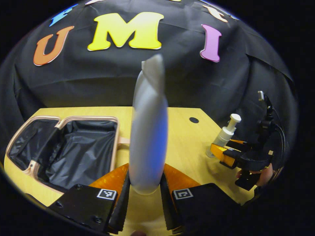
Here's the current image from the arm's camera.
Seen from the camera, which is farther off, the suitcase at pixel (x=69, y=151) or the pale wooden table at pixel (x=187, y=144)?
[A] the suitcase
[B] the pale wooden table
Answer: [B]
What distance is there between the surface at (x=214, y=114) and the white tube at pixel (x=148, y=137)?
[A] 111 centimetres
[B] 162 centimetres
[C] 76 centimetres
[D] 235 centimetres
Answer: [C]
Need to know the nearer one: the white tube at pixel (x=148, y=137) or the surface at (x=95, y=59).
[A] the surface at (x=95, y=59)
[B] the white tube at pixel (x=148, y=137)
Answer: [B]
